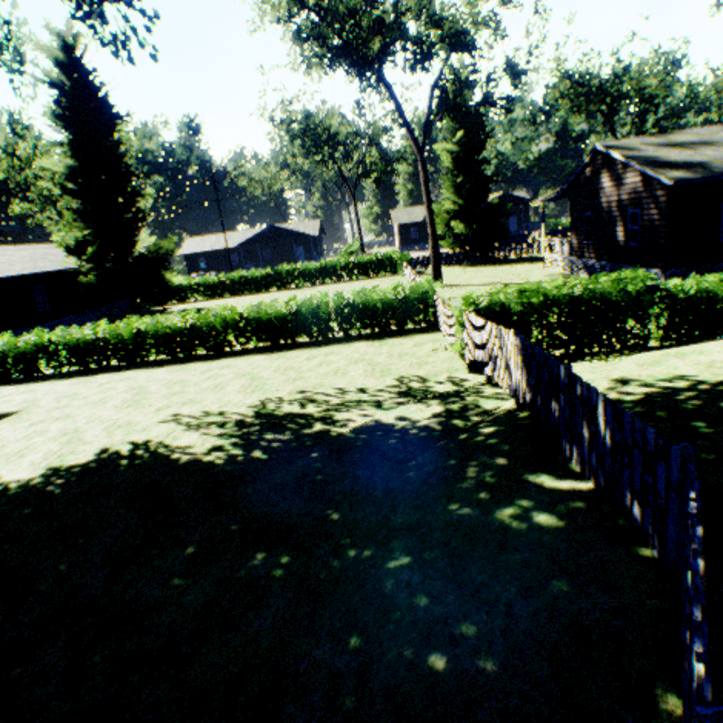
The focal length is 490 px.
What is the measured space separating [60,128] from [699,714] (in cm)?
4461

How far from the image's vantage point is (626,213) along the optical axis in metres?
22.8

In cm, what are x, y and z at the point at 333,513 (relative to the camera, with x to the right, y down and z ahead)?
(-40, 215, 691)

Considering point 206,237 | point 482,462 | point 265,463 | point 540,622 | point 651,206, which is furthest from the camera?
point 206,237

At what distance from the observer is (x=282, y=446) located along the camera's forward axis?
10.7 meters

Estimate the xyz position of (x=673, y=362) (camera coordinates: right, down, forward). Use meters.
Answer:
(6.04, 0.02, 9.61)

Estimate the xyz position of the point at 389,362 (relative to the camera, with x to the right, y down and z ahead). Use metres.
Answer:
(0.94, 0.04, 16.31)

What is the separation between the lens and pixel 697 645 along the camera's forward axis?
86.8 inches

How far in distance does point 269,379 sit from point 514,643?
13171 mm

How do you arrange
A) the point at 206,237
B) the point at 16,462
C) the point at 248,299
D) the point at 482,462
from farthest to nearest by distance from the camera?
the point at 206,237
the point at 248,299
the point at 16,462
the point at 482,462

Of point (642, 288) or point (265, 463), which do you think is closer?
point (265, 463)

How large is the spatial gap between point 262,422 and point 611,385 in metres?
7.91

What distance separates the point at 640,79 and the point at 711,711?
75.4m

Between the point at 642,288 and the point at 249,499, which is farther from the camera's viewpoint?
the point at 642,288

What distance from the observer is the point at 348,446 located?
928cm

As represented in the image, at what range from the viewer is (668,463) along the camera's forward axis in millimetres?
4100

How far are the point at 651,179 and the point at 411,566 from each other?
21.5 meters

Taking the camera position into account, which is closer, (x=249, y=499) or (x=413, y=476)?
(x=413, y=476)

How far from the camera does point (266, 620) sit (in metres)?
5.10

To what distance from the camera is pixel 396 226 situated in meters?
78.4

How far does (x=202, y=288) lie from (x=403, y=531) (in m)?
44.9

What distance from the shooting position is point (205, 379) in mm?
17392

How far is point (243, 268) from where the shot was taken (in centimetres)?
7511
